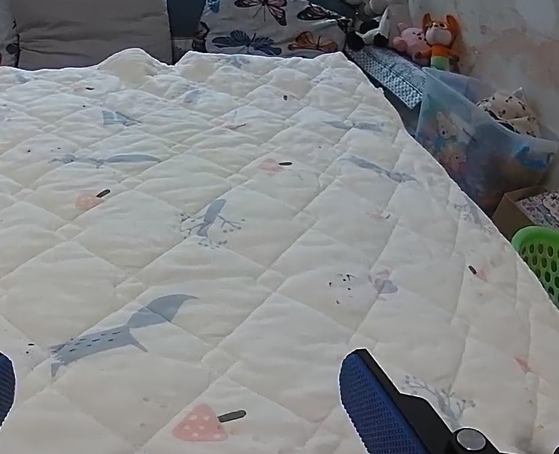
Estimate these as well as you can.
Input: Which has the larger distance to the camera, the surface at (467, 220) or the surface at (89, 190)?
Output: The surface at (467, 220), I'd say.
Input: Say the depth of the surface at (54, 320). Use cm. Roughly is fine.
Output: I'd estimate 22 cm.
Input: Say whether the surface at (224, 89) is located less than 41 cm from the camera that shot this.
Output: No
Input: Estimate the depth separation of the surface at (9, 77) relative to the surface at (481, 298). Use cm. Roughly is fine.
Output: 17 cm behind.
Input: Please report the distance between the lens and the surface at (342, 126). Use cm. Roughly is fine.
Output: The camera is 53 cm from the surface at (342, 126).
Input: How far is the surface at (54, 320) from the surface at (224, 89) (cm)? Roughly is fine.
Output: Roughly 42 cm.
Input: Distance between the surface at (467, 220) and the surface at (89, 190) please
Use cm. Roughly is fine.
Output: 37 cm or so.
